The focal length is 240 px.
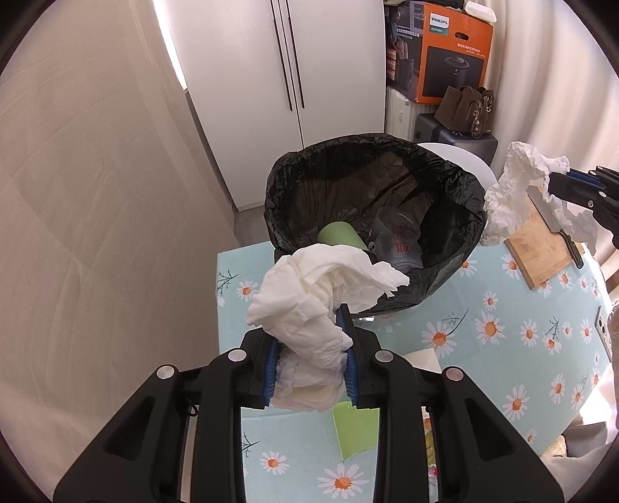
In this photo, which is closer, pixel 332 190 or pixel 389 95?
pixel 332 190

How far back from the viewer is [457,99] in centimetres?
71.2

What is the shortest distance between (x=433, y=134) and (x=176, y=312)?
1221mm

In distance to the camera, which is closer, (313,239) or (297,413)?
(297,413)

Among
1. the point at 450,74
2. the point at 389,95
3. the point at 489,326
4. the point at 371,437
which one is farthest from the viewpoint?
the point at 389,95

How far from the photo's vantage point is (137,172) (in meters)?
0.478

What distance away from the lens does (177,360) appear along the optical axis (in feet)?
1.621

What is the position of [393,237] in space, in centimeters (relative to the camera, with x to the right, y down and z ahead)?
(11.7, -1.9, 31.8)

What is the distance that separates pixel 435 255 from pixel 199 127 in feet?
4.071

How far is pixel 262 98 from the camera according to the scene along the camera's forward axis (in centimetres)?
98.3

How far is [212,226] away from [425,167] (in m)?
0.901

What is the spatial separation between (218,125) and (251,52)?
0.423 metres

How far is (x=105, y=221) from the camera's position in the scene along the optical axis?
351mm

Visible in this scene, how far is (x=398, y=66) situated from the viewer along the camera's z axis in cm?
86.4

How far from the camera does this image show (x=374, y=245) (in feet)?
1.162

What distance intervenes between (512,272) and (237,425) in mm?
523

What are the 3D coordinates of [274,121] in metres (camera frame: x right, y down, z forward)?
(-0.182, -0.679, 1.105)

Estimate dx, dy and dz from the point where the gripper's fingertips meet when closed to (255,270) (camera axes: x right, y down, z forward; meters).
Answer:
(-0.097, -0.001, 0.294)

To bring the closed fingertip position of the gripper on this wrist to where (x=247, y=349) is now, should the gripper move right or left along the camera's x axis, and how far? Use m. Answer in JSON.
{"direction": "left", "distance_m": 0.023}

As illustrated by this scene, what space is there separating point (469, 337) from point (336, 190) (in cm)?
33.2

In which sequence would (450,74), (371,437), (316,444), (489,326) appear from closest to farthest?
(371,437) < (316,444) < (489,326) < (450,74)

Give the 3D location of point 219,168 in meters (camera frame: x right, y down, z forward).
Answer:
(-0.522, -0.484, 1.266)

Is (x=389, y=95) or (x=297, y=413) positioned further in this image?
(x=389, y=95)

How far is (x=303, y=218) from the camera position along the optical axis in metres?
0.373

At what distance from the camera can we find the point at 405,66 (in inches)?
31.81

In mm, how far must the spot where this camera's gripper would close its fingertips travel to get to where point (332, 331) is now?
48

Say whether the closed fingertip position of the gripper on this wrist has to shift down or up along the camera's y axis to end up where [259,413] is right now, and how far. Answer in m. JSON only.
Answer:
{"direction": "down", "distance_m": 0.199}
